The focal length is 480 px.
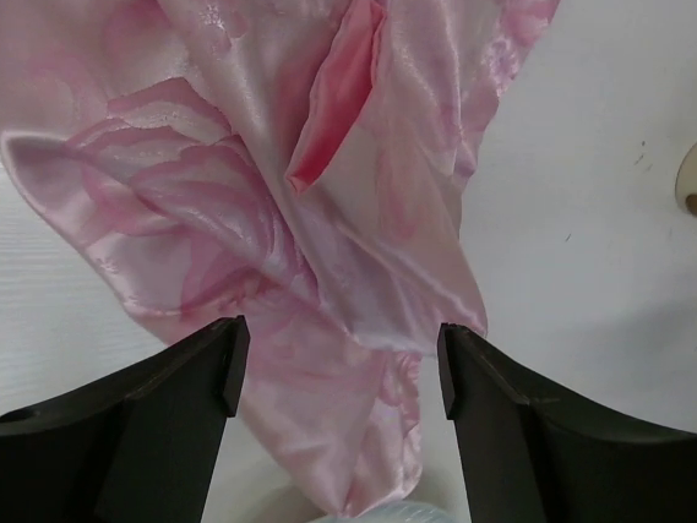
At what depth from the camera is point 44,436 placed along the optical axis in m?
0.062

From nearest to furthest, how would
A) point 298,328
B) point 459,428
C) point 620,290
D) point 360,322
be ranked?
point 459,428 → point 360,322 → point 298,328 → point 620,290

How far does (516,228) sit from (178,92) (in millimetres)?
231

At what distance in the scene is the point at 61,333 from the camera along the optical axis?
236 millimetres

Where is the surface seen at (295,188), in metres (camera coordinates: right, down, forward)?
(-0.019, -0.026, 0.173)

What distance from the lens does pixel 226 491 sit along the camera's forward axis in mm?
307

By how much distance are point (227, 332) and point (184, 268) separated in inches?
4.11

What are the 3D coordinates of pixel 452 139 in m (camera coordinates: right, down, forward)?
(0.056, -0.065, 0.258)

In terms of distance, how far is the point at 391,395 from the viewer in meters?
0.289

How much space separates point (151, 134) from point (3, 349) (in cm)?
13.5

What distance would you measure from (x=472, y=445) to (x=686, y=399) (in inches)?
20.27

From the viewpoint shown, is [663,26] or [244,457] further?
[663,26]

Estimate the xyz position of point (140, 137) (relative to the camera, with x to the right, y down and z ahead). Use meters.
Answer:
(-0.077, -0.046, 0.181)

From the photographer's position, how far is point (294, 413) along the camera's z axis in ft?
0.862

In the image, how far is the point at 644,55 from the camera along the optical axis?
0.323 m

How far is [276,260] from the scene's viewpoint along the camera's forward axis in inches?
8.71

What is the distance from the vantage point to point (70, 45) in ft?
0.640

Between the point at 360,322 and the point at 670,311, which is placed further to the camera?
the point at 670,311

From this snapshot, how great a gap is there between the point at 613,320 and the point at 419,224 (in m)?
0.290

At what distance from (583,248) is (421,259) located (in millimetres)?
217

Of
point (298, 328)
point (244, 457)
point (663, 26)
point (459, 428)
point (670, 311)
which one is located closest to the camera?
point (459, 428)

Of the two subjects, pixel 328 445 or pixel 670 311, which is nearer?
pixel 328 445

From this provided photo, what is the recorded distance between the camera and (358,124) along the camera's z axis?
0.175m
